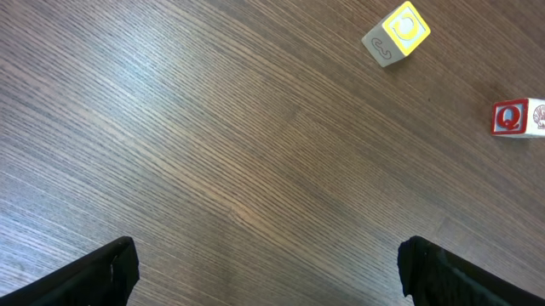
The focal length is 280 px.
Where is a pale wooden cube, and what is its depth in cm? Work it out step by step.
Position in the image: (398, 34)
Endpoints: (383, 18), (410, 52)
Size in the image = √((410 − 383)² + (52 − 18)²) = 43 px
True size ≈ 3.1 cm
Distance = focal length × true size ÷ size in the image = 280 × 3.1 ÷ 43 = 20.2 cm
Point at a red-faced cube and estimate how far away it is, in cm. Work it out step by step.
Position in the image: (519, 114)
Endpoints: (518, 99), (518, 137)
Size in the image = 137 − 99 = 38 px
True size ≈ 3.1 cm
Distance = focal length × true size ÷ size in the image = 280 × 3.1 ÷ 38 = 22.8 cm
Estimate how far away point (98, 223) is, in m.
0.192
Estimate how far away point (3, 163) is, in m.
0.181
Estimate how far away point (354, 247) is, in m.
0.228
